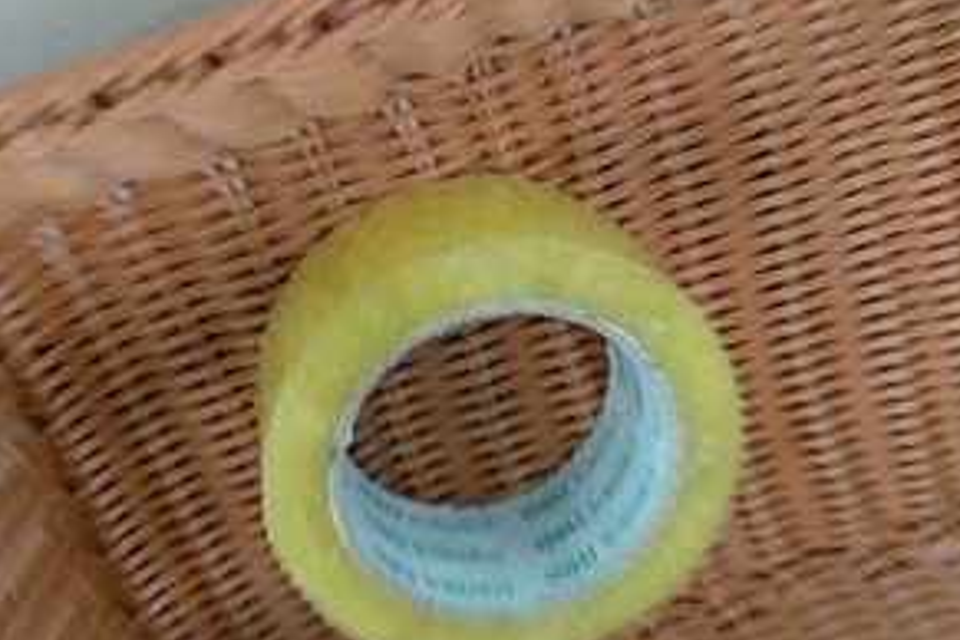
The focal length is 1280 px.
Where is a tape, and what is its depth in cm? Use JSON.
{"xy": [509, 585], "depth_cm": 30.9}
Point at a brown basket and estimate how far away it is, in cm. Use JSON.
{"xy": [941, 64], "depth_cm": 32.4}
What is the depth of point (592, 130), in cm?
32.0
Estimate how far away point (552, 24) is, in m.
0.298
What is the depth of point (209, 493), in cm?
33.7
